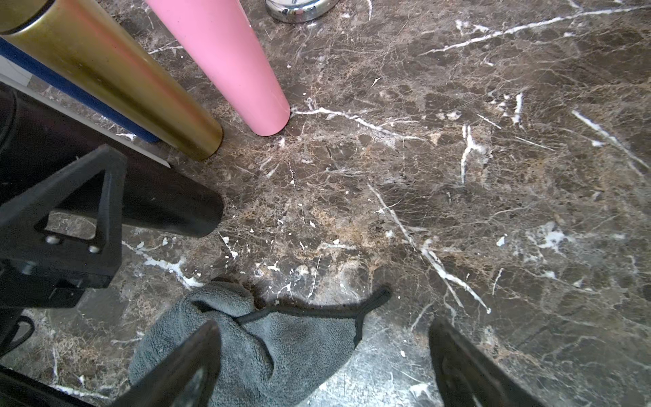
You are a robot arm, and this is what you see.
camera depth of point (529,143) = 257 millimetres
range to point (441,23) = 319 millimetres
point (277,189) depth value = 301 millimetres
point (477,172) distance from lens = 259 millimetres
which nearer point (376,350) vs point (524,94) = point (376,350)
point (269,292) distance from viewpoint = 269 millimetres
d(point (477,172), point (376,350)) = 213 millimetres
